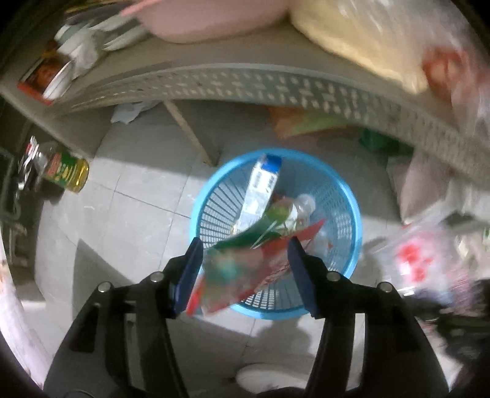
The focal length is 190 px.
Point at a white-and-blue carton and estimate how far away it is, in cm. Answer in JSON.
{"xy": [261, 190], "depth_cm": 26.2}
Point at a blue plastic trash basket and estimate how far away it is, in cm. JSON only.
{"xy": [346, 202], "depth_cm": 24.9}
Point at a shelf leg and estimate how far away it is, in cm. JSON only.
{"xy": [190, 135], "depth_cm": 37.4}
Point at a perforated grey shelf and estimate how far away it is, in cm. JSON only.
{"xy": [276, 83], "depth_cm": 16.5}
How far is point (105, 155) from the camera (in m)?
0.628
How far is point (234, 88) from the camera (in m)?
0.189
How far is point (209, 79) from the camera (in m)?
0.181
